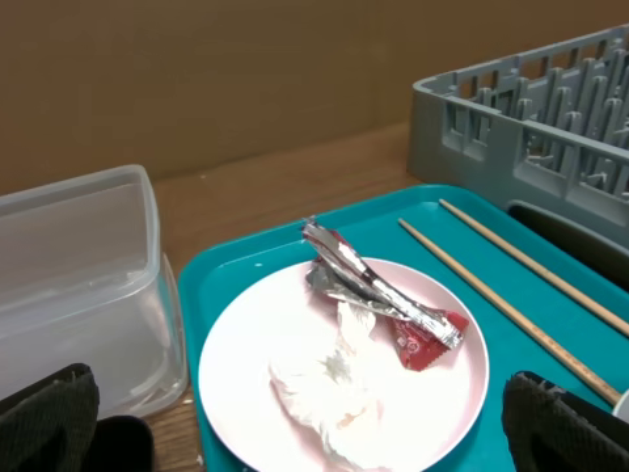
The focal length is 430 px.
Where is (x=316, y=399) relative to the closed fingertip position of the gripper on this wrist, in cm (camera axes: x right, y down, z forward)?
(0.5, 6.9, 17.2)

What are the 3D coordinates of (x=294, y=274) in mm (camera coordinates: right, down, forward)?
(-17, 31, 347)

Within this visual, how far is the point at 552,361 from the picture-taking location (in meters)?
0.28

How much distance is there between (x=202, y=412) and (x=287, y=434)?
5.8 cm

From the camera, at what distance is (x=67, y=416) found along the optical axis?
8.1 centimetres

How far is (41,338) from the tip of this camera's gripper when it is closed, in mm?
191

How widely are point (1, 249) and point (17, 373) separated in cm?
18.4

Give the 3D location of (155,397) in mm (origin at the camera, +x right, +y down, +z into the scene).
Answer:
(-106, 107, 278)

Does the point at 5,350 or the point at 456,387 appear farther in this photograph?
the point at 456,387

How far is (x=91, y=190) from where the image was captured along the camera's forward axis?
1.174 feet

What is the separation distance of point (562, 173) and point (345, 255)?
19.7cm

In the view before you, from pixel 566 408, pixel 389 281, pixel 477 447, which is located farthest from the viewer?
pixel 389 281

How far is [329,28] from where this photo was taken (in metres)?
0.56

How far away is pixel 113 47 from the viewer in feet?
1.62

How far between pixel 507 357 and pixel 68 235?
1.205 ft

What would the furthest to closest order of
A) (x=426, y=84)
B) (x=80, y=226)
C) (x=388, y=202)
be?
(x=426, y=84) > (x=388, y=202) > (x=80, y=226)

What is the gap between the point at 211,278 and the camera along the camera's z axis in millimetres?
388

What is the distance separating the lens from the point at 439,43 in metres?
0.62

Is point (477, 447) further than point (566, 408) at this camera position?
Yes

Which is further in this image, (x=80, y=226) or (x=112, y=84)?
(x=112, y=84)

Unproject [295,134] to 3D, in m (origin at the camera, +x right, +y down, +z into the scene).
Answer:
(-0.028, -0.148, 0.623)

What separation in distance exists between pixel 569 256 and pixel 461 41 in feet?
1.38

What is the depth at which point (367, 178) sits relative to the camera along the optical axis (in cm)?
52.6

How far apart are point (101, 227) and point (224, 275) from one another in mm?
118

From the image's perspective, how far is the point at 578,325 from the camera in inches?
11.83

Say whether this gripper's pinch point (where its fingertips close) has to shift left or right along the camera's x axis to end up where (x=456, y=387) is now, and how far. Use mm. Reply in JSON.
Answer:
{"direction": "right", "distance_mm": 91}

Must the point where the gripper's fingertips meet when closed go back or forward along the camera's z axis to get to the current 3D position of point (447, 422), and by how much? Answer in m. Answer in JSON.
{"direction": "forward", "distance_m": 0.151}
